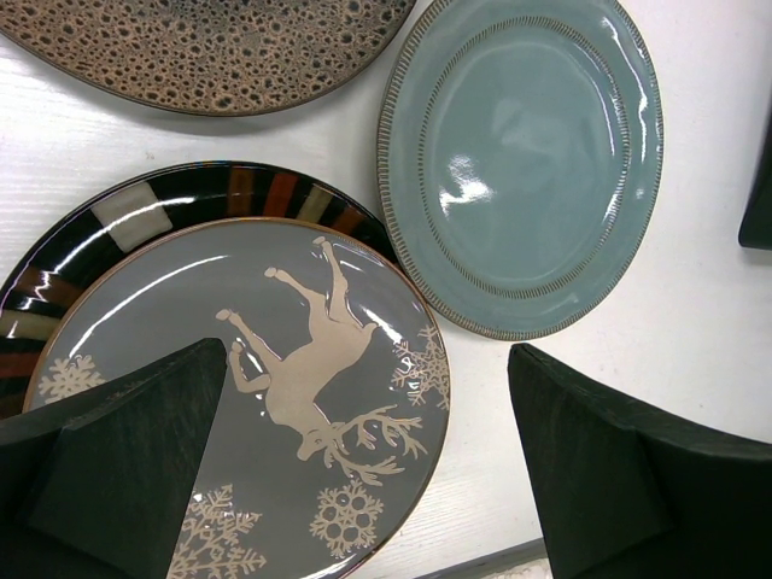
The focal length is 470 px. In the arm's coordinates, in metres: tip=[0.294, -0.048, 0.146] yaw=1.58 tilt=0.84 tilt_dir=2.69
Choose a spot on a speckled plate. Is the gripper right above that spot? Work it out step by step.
Speckled plate: pixel (199, 57)
Going straight down, the gripper lands at: (278, 300)
Offset right in the image ≈ -0.034 m
Offset up in the image ≈ 0.117 m
Image right, in the arm's axes = (cos(yaw), sin(yaw)) = (cos(1.58), sin(1.58)) = (-0.009, 1.000)
Image up, in the arm's axes = (-sin(yaw), cos(yaw)) = (-1.000, -0.009)
Move = offset right · image right + offset up · image up = -0.034 · (-0.009, 1.000) + 0.117 · (-1.000, -0.009) = (-0.117, -0.035) m
New position = tip + move = (0.294, -0.048) + (-0.117, -0.035) = (0.177, -0.083) m
Length of the move = √((-0.117)² + (-0.035)²) = 0.122 m
Lined up (within 0.02 m)? 0.122 ≥ 0.02, so no
